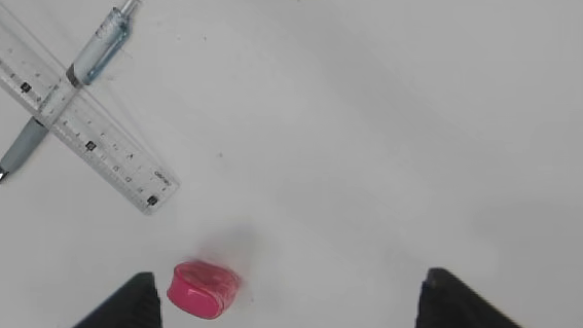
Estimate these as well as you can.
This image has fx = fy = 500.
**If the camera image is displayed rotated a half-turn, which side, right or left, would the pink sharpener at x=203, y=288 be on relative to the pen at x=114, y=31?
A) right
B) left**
B

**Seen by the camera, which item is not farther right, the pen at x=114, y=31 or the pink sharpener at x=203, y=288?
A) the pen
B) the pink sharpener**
A

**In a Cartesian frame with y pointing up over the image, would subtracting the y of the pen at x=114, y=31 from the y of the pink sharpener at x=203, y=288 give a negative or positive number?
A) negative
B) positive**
A

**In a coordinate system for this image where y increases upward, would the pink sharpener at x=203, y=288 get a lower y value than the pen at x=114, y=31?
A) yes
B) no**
A

